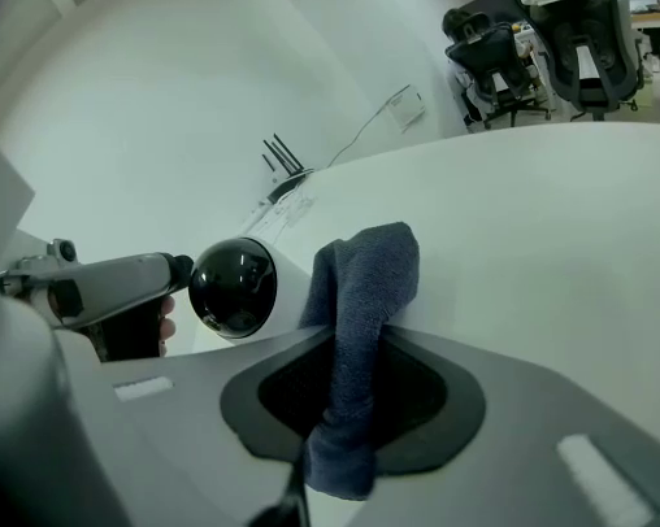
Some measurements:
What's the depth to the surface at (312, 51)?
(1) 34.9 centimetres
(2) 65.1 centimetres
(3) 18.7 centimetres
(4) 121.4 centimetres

2

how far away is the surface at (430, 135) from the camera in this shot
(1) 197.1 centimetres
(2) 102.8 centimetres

2

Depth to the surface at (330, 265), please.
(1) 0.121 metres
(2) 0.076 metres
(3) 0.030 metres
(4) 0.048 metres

1

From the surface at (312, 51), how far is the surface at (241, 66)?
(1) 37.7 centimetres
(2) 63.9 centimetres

1

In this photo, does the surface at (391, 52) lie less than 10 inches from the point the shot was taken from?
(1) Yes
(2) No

2

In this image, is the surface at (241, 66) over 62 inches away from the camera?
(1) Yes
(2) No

2

